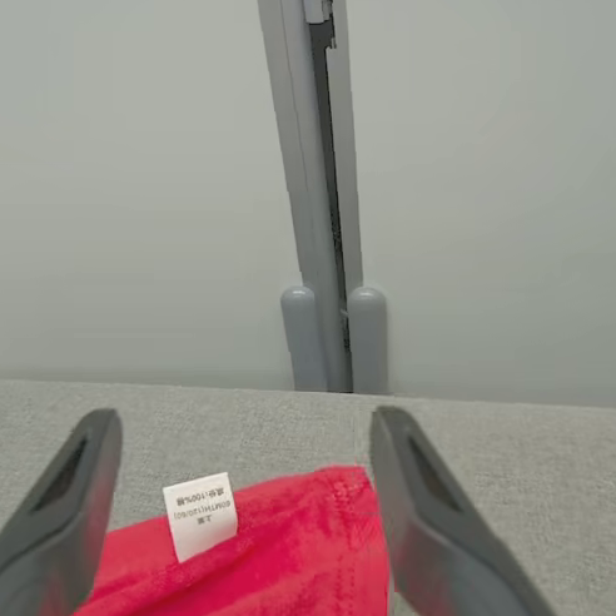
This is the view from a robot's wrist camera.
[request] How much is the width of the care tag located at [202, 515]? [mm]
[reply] ~26 mm
